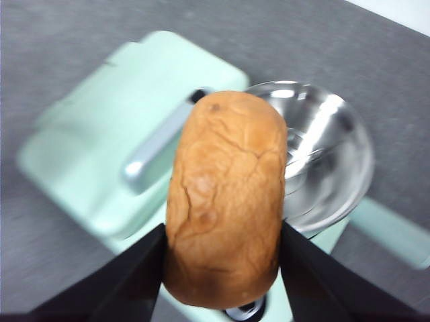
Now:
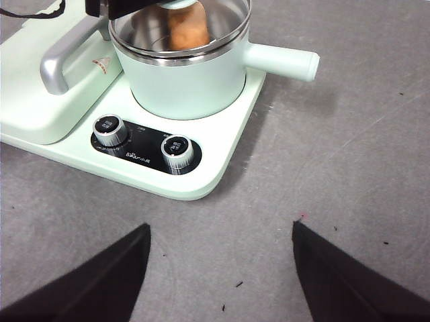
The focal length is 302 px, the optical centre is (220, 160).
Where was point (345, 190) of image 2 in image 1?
out of view
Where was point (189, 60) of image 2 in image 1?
hidden
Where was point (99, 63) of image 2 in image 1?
hidden
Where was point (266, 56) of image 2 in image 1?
[376, 222]
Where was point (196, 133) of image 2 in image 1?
hidden
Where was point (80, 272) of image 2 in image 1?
on the gripper
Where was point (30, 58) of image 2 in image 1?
[110, 126]
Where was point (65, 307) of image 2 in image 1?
on the gripper
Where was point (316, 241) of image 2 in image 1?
on the gripper
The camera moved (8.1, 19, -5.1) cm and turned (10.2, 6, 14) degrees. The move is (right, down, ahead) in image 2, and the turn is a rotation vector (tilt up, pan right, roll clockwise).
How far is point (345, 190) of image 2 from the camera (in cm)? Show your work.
Match in image 1: out of view, so can't triangulate
Depth by eye ≈ 36.8 cm
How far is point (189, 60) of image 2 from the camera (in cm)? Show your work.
Match in image 1: hidden, so can't triangulate
Depth by eye ≈ 30.0 cm
